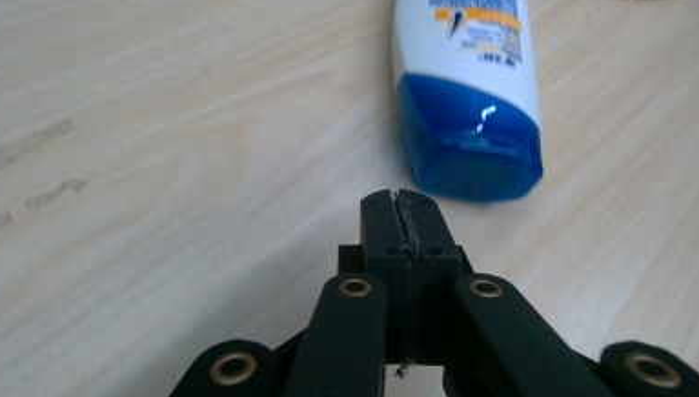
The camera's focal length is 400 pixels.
What's the distance from my viewpoint to the surface at (71, 263) in millimetres? Roughly is fine. Answer in JSON.
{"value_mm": 127}
Camera-wise, the surface at (164, 345) or the surface at (95, 128), which is closer? Answer in JSON.
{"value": "surface at (164, 345)"}
How far do you reckon the surface at (596, 290) is from the surface at (71, 263) in millimetres? Roughly is fine. Answer in JSON.
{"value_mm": 182}
What distance is the surface at (150, 248) from the camera at in millimetres? Roughly is fine. Answer in JSON.
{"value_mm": 132}
What's the distance to the surface at (397, 19) from the camera position in millimetres? Roughly is fine. Answer in JSON.
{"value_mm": 174}
How far do you reckon the surface at (150, 248) is from the surface at (164, 345) in millimetres? Roughly is fine. Answer in JSON.
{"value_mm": 32}
